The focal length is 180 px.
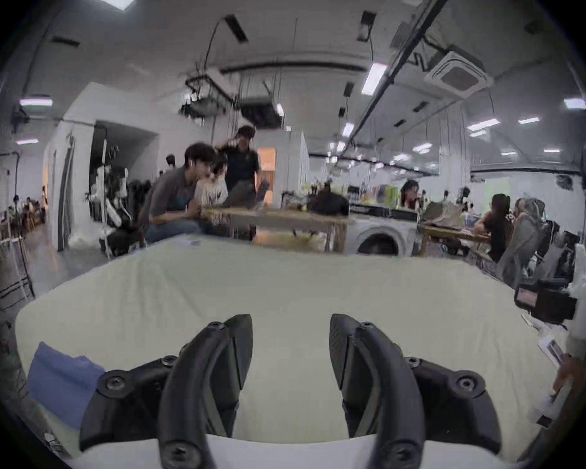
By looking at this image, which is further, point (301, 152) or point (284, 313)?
point (301, 152)

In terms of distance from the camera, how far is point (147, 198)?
101.1 centimetres

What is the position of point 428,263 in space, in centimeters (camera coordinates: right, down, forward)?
(80.8, 17.1, 88.2)

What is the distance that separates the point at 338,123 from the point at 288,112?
7.016ft

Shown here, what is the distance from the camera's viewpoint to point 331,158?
7.222 meters

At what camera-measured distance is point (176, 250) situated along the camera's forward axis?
2.319 ft

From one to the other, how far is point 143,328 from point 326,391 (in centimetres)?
37.5

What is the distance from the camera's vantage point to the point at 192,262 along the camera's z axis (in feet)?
2.048

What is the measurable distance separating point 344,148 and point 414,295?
25.896ft

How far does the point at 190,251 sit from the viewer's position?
0.724 m

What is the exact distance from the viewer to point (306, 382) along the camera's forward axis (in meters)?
0.234

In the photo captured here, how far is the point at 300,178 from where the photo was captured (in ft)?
20.382

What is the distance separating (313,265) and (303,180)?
20.767 ft

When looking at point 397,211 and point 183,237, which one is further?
point 397,211

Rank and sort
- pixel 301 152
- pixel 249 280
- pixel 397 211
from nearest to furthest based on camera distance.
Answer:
1. pixel 249 280
2. pixel 397 211
3. pixel 301 152

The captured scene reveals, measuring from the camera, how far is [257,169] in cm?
210.3

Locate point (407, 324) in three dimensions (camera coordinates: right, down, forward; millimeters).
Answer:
(303, 235, 379)

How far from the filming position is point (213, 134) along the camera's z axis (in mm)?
5120

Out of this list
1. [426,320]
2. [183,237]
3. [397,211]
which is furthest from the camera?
[397,211]

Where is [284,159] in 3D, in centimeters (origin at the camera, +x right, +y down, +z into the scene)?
(-28.9, -255.3, 585.8)

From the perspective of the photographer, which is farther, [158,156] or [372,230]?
[158,156]

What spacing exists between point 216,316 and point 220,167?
4.942 feet

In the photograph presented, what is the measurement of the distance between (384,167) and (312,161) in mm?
3333
